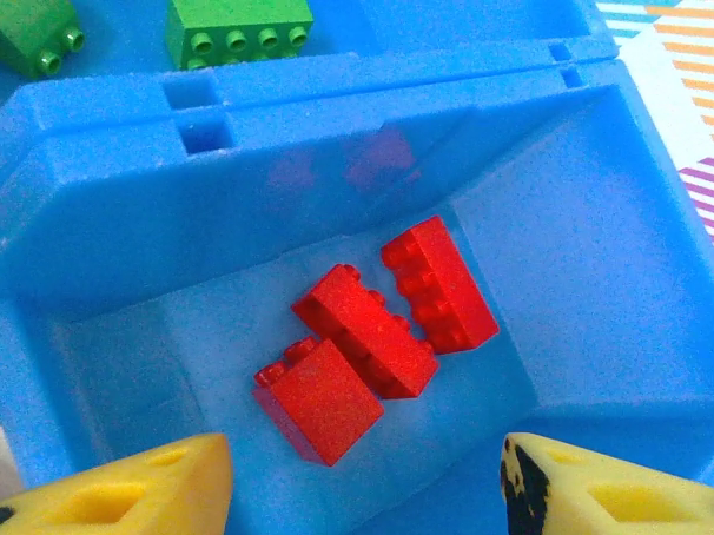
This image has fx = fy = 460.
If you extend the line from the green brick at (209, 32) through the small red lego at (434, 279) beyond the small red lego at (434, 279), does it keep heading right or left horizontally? right
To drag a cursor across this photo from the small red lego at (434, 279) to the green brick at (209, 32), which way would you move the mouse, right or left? left
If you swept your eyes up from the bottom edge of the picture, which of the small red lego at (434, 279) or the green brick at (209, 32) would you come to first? the small red lego
